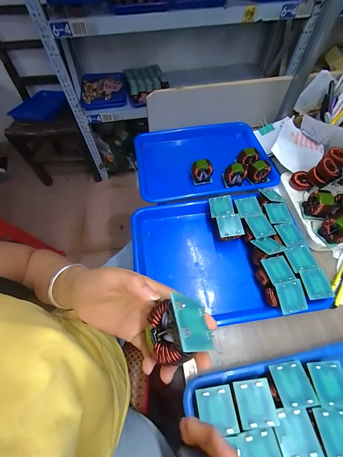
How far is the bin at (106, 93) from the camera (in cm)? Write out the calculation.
Edges: (80, 92), (126, 92)
Real span ≈ 25.9 cm
Span in the image = 126 − 80 = 46 px
Focal length ≈ 200 px
Distance from the camera = focal length × real span / span in the image = 200 × 25.9 / 46 = 112.6 cm
